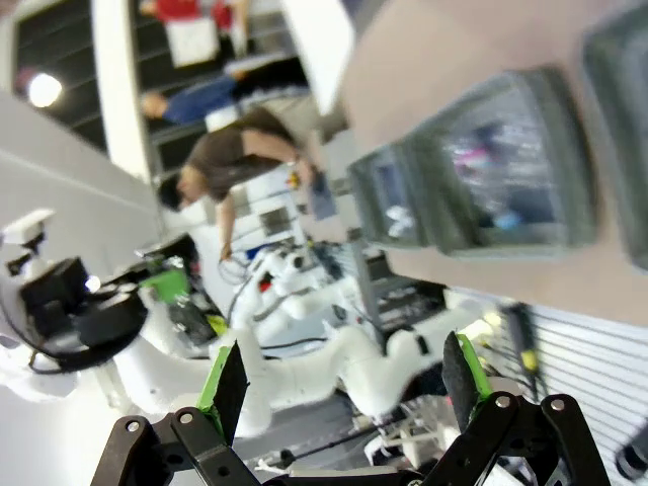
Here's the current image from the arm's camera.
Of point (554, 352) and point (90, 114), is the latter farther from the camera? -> yes
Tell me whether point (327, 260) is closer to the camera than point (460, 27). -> no
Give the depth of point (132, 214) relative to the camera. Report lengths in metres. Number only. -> 4.28
